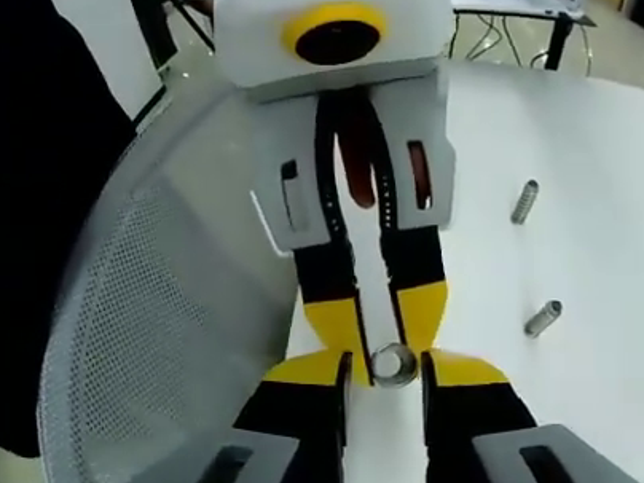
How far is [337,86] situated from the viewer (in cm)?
11.7

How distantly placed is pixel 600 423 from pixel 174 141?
1.478ft

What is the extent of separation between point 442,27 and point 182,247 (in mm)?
280

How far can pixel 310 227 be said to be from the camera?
0.128 metres

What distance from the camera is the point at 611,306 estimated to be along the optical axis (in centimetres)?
24.0

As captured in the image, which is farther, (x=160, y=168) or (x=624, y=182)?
(x=624, y=182)

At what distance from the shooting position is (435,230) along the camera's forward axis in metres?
0.123

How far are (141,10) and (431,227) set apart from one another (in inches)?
103.53

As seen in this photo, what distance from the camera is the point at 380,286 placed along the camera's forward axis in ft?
1.013

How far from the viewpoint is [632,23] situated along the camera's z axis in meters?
2.222

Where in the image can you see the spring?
[392,365]

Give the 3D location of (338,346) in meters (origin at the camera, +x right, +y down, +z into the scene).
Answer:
(0.006, 0.043, 0.134)

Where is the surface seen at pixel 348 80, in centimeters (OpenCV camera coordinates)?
(0.8, -5.8, 11.2)

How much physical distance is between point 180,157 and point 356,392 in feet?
0.825

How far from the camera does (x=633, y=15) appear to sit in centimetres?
213.9

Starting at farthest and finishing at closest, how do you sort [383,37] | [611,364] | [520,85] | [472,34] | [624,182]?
1. [472,34]
2. [520,85]
3. [624,182]
4. [611,364]
5. [383,37]

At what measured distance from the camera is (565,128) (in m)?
0.379

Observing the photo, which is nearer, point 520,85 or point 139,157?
point 139,157
